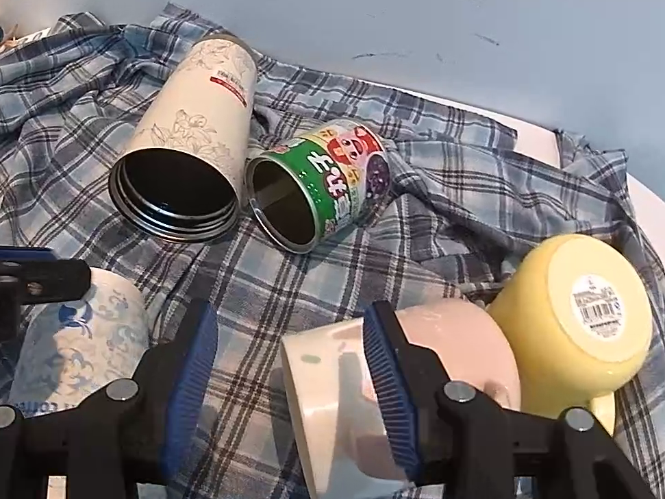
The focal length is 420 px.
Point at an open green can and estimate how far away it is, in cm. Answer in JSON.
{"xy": [323, 182], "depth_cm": 23.5}
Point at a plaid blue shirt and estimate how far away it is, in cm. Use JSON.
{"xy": [288, 286], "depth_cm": 26.3}
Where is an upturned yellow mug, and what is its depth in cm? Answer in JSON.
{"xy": [576, 321], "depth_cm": 14.5}
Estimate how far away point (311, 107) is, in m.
0.378
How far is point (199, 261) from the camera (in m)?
0.271
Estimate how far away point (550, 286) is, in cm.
15.6
